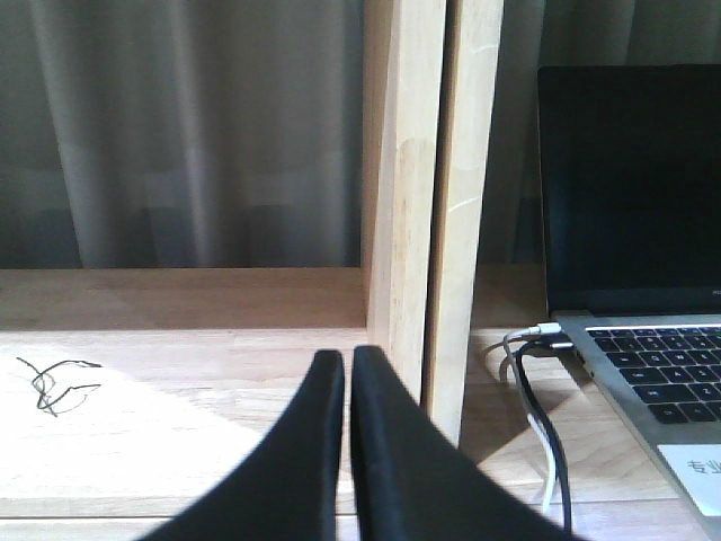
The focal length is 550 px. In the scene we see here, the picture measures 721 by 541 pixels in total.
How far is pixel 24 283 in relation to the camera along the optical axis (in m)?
0.552

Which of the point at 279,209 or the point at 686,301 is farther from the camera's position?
the point at 279,209

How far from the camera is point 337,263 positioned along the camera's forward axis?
646mm

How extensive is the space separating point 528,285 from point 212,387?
1.061 ft

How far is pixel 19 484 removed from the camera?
317 mm

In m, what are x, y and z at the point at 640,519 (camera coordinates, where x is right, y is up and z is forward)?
(0.163, -0.152, 0.313)

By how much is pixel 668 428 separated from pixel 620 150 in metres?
0.242

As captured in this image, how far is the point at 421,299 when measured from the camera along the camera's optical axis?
272mm

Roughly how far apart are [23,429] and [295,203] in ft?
1.180

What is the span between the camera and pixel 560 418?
14.75 inches

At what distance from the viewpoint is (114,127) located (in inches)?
23.56

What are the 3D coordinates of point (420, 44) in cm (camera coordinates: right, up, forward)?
(3.0, 8.3, 23.0)

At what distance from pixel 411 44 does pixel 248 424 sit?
0.256 meters

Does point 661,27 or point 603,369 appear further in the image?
point 661,27

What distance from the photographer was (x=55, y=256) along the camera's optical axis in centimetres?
64.8

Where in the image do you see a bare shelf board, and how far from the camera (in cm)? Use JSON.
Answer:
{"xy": [170, 428], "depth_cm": 35.9}

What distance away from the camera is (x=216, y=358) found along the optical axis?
1.409 feet

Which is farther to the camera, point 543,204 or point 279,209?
point 279,209
